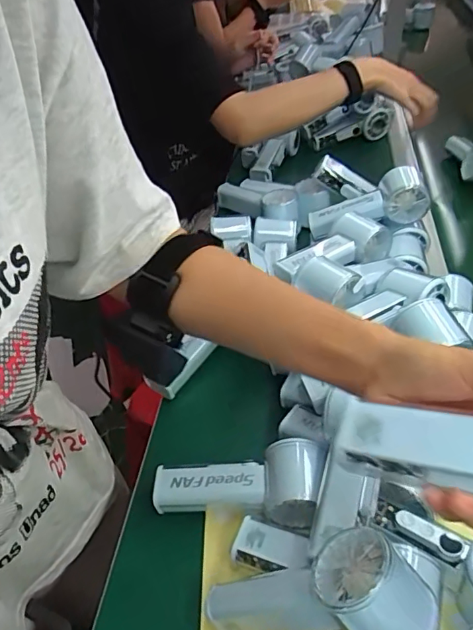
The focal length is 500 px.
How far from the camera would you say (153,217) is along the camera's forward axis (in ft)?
1.161

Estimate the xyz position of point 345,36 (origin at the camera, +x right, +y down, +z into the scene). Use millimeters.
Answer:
(235, -601, 1099)

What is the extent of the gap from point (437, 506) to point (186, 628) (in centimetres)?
24.4

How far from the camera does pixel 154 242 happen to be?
1.138 ft

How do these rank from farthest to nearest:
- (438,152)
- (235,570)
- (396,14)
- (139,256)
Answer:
(438,152) > (396,14) > (235,570) > (139,256)

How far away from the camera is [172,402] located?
0.530 m

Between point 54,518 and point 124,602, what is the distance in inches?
4.02

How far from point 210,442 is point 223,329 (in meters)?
0.184

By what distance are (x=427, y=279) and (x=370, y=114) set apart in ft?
1.733

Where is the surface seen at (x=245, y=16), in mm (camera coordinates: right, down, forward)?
(22, -800, 1360)

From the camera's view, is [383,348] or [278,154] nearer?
[383,348]

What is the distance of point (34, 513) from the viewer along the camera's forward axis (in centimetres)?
40.2

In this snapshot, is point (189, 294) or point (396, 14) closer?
point (189, 294)

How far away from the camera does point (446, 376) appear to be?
251 millimetres

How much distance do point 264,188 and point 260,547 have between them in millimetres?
550

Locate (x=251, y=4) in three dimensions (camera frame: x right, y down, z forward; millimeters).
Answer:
(40, -840, 1374)

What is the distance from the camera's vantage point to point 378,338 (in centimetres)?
28.7

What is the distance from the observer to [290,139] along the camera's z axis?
3.029ft

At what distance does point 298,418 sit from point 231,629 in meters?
0.193

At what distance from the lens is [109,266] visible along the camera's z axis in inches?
13.36

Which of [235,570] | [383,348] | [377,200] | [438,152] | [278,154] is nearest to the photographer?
[383,348]

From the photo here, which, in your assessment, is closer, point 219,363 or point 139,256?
point 139,256

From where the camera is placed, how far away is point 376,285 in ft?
1.791
